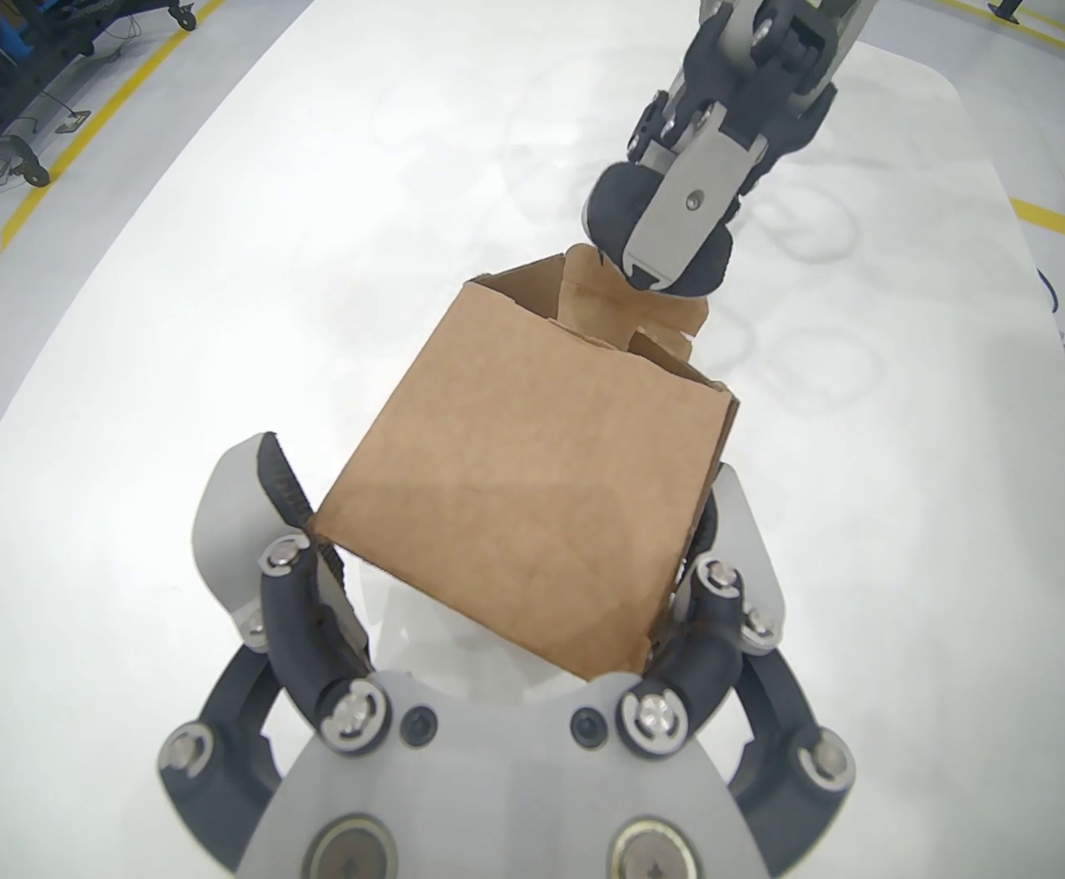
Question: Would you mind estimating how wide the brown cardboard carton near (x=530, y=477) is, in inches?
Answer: about 3.2 inches

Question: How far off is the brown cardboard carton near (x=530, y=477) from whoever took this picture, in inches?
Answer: about 3.8 inches

